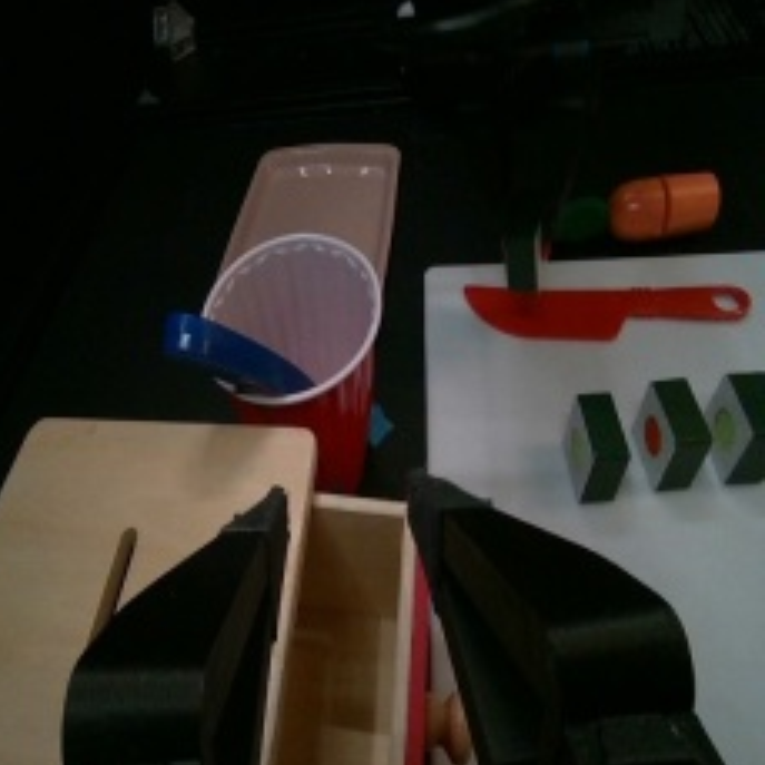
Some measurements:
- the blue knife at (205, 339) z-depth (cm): 19.4
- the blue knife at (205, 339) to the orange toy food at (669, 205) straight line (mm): 362
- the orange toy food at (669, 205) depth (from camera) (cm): 37.9
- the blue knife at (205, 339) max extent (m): 0.065
